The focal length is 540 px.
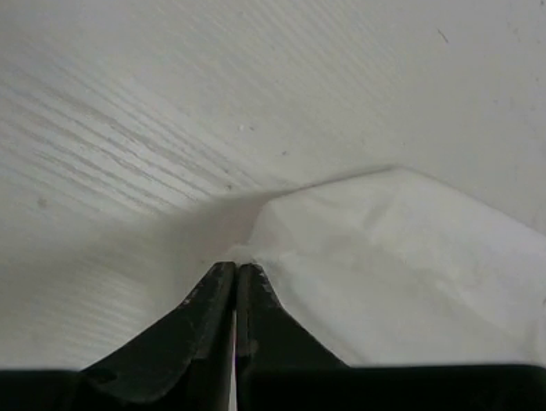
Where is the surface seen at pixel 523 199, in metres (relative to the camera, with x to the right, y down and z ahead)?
(0.150, -0.003, 0.329)

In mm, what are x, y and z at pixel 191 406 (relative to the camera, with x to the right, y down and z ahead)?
(-10, 24, 64)

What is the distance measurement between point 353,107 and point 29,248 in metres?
0.143

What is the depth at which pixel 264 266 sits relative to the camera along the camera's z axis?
0.212 m

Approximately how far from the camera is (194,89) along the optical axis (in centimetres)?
18.8

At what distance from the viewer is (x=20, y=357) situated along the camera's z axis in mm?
159

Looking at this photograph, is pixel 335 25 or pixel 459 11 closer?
pixel 335 25

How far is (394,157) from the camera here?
10.03 inches

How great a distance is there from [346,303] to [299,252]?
39 mm

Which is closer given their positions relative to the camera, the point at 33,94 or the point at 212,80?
the point at 33,94

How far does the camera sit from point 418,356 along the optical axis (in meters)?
0.278

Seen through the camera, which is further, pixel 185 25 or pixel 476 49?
pixel 476 49

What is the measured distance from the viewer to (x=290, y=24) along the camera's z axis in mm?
211

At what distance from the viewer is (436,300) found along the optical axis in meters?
0.283

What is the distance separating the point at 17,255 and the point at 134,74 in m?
0.068

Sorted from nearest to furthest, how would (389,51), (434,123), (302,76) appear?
1. (302,76)
2. (389,51)
3. (434,123)

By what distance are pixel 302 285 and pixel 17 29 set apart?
14.1cm

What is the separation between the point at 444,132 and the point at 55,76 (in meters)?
0.191

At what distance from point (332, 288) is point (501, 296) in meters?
0.140

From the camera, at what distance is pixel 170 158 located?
185mm

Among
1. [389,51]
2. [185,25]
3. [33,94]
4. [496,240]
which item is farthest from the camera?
[496,240]

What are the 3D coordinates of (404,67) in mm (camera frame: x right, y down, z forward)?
(61, -64, 253)

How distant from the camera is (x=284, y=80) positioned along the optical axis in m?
0.211
